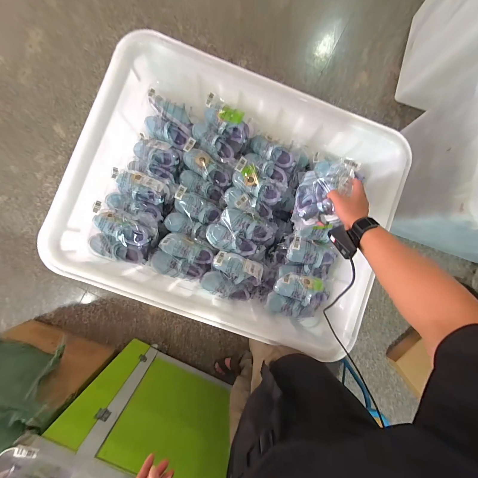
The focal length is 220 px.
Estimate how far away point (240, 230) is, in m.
0.746
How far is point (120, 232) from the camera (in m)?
0.689
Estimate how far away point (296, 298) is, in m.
0.730
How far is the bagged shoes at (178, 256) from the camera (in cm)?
76.3
